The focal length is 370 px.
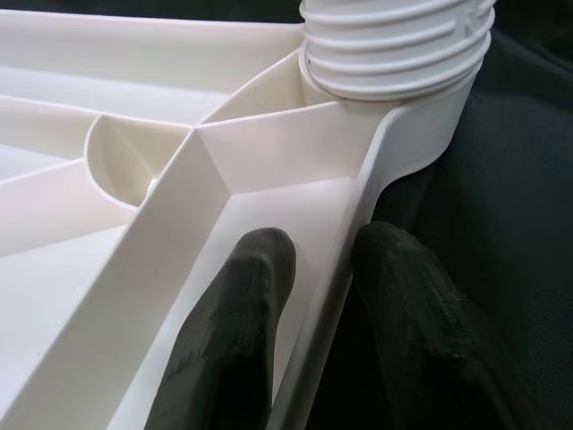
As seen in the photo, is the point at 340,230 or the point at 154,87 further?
the point at 154,87

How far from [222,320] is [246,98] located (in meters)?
0.094

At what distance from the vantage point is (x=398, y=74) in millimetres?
95

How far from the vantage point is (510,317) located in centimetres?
10.1

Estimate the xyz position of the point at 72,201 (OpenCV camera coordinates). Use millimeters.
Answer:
(-83, -5, 137)

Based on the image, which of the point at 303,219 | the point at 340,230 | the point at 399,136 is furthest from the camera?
the point at 303,219

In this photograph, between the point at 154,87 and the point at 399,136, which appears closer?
the point at 399,136

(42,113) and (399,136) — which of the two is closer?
(399,136)

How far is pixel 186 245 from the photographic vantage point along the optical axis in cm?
13.0

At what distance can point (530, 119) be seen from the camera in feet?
0.468

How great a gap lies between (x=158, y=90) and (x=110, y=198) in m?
0.090

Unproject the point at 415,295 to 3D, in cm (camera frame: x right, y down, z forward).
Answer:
(2.2, 1.4, 6.4)

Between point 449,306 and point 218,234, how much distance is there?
0.099 metres

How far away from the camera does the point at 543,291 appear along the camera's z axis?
0.104 metres

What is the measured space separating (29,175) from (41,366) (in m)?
0.075

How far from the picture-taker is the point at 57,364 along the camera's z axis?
0.088 metres

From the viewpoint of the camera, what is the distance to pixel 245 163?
0.136 metres

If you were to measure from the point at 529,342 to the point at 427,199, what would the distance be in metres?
0.055

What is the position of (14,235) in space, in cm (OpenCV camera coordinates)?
(-11.3, 0.8, 14.8)

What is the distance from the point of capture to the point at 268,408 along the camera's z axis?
63 mm

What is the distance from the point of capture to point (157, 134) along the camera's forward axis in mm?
132

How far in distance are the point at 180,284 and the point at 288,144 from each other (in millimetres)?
63

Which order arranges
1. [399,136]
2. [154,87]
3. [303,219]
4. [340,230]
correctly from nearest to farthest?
1. [340,230]
2. [399,136]
3. [303,219]
4. [154,87]
